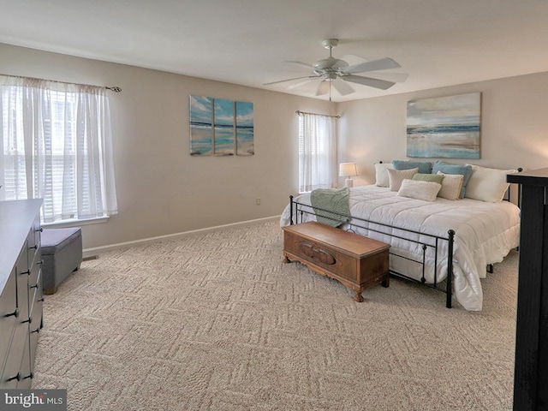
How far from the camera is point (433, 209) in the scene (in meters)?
3.25

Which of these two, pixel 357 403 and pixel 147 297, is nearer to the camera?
pixel 357 403

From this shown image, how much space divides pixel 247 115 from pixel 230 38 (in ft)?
7.10

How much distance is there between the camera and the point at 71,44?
3.21 metres

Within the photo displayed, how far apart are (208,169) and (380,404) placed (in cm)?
398

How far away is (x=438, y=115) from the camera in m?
4.95

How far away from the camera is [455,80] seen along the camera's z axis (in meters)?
4.49

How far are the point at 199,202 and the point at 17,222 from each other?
318cm

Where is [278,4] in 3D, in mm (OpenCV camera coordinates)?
(36, -1525, 2324)

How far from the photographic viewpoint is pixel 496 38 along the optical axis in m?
2.96

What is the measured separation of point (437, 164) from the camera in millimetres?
4617

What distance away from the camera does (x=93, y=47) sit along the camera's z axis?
3311mm

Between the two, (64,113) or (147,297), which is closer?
(147,297)

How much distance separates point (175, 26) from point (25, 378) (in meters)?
2.75

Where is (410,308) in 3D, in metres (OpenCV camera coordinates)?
(1.15, 0.87, 2.57)

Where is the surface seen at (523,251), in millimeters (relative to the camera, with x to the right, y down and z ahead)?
(634, 116, 778)

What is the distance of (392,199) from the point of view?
3818 millimetres

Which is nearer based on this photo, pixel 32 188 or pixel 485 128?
pixel 32 188

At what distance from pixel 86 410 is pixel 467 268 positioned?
2.76 meters

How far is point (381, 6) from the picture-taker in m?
2.33

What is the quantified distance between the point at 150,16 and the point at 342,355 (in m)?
2.99

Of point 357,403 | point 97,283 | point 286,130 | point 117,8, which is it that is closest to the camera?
point 357,403

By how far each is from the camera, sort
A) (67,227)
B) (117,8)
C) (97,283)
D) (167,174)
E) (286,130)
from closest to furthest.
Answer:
(117,8), (97,283), (67,227), (167,174), (286,130)
